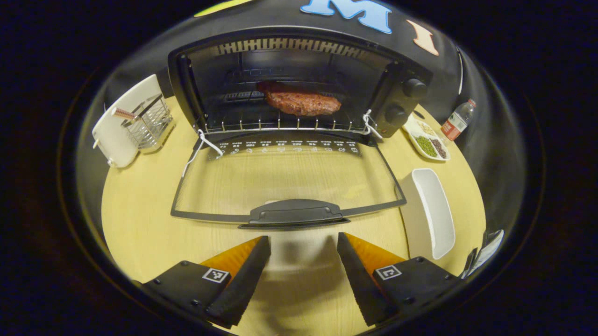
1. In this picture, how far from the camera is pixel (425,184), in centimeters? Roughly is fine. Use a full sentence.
Pixel (425,184) lies at roughly 19 cm from the camera.
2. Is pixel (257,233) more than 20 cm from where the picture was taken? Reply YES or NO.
NO
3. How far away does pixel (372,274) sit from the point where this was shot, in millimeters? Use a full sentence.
Looking through the camera, pixel (372,274) is about 65 mm away.
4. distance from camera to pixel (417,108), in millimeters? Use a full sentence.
Measured from the camera, pixel (417,108) is 404 mm away.
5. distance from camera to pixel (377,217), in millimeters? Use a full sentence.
Relative to the camera, pixel (377,217) sits at a depth of 171 mm.
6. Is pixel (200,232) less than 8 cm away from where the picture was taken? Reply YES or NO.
NO
